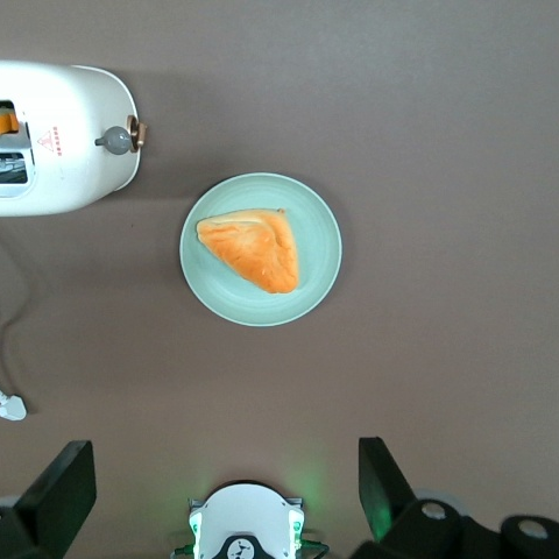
**Which way across the photo must the bread slice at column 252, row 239 be dragged so that it reaches the toaster? Answer right or left.**
left

**In the image, does the toaster appear up or down from the bread slice?**
up

**After the gripper moves 930 mm in its pointing direction, are the fingertips beyond the point level with the bread slice? Yes or no?**
yes

